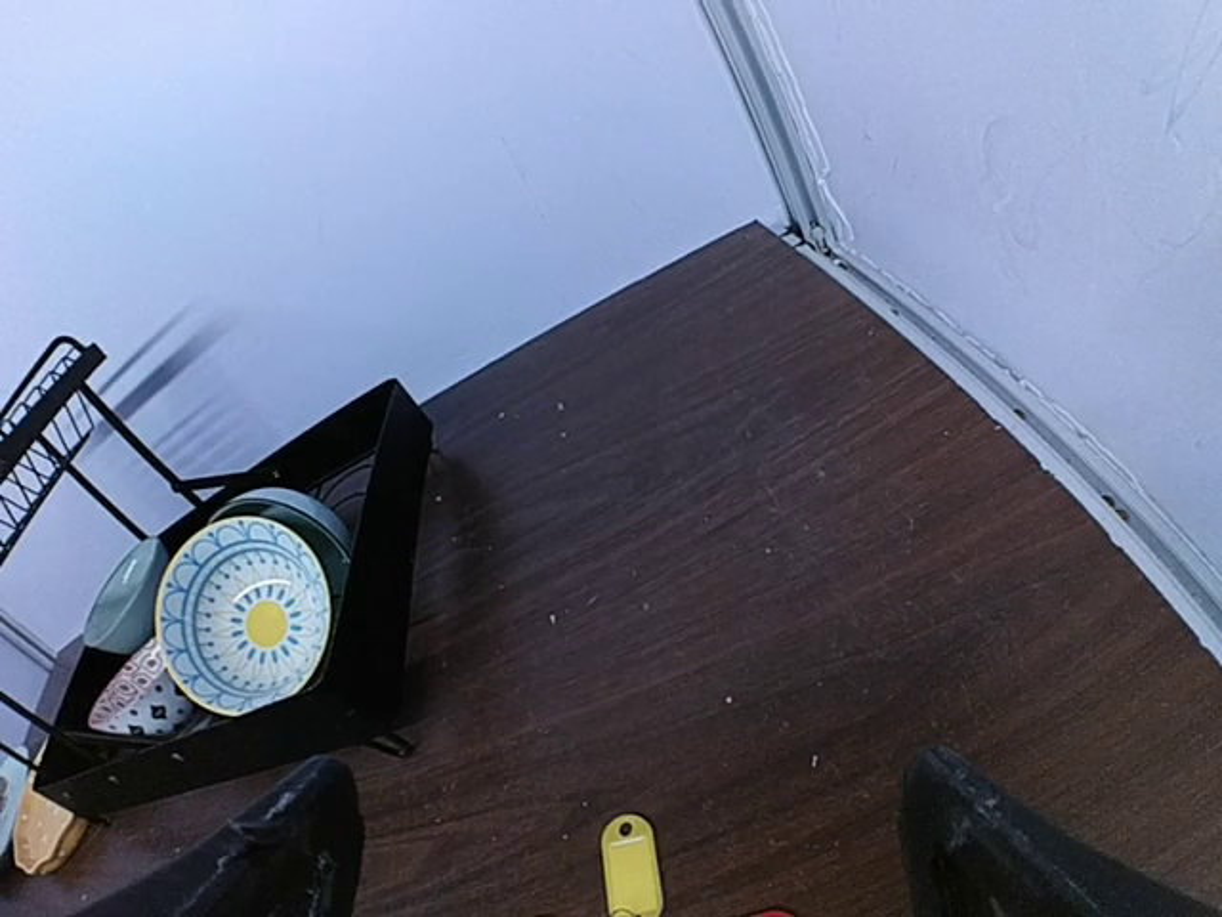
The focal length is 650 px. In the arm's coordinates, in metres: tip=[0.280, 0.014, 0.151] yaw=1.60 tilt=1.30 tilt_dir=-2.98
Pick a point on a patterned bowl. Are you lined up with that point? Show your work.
Patterned bowl: pixel (142, 702)
Going straight down, the gripper lands at: (815, 904)
Gap right in the image ≈ -0.368 m
Gap up in the image ≈ 0.103 m
Image right, in the arm's axes = (cos(yaw), sin(yaw)) = (cos(1.60), sin(1.60)) = (-0.029, 1.000)
Image up, in the arm's axes = (-sin(yaw), cos(yaw)) = (-1.000, -0.029)
Move = gap right × image right + gap up × image up = -0.368 × (-0.029, 1.000) + 0.103 × (-1.000, -0.029) = (-0.092, -0.371) m
Goal = tip + move = (0.280, 0.014) + (-0.092, -0.371) = (0.188, -0.357) m
Distance to move = √((-0.092)² + (-0.371)²) = 0.382 m
Lined up (within 0.02 m)? 0.382 ≥ 0.02, so no
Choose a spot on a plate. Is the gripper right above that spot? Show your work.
Plate: pixel (243, 600)
Going straight down, the gripper lands at: (815, 904)
Gap right in the image ≈ -0.315 m
Gap up in the image ≈ 0.185 m
Image right, in the arm's axes = (cos(yaw), sin(yaw)) = (cos(1.60), sin(1.60)) = (-0.029, 1.000)
Image up, in the arm's axes = (-sin(yaw), cos(yaw)) = (-1.000, -0.029)
Move = gap right × image right + gap up × image up = -0.315 × (-0.029, 1.000) + 0.185 × (-1.000, -0.029) = (-0.176, -0.320) m
Goal = tip + move = (0.280, 0.014) + (-0.176, -0.320) = (0.104, -0.306) m
Distance to move = √((-0.176)² + (-0.320)²) = 0.365 m
Lined up (within 0.02 m)? 0.365 ≥ 0.02, so no
